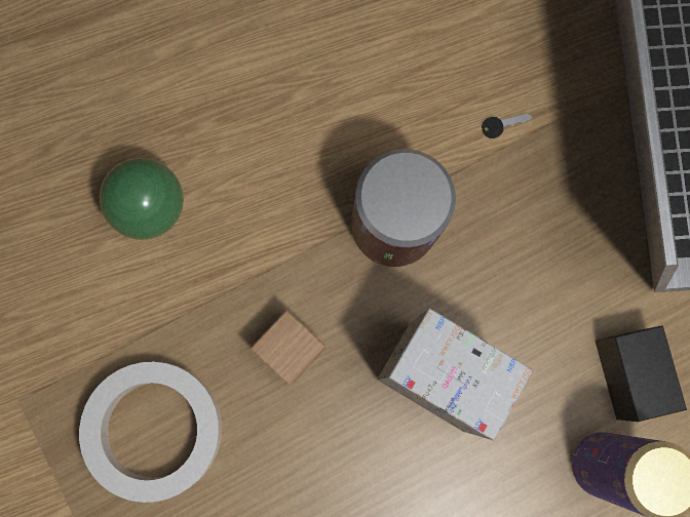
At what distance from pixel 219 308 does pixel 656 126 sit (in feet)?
1.222

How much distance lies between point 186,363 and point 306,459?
12.7cm

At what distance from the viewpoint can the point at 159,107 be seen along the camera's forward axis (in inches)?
29.37

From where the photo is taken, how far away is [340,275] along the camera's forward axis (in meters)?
0.725

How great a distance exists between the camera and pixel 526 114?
751mm

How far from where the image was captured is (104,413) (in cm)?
67.9

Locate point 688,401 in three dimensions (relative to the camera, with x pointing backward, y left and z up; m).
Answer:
(-0.716, -0.290, -0.121)

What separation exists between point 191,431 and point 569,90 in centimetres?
44.1

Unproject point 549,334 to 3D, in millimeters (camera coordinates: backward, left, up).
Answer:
(-722, -174, -65)

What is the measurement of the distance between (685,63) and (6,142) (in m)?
0.595

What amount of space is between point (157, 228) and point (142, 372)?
0.381ft

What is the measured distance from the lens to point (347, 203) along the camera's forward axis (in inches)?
29.03

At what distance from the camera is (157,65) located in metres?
0.752

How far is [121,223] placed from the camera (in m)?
0.675

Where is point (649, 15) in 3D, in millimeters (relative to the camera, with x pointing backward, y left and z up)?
(-754, -270, 215)

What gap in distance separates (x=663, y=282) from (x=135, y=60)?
1.572ft

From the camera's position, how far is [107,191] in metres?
0.674

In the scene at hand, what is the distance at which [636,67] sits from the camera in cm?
58.4
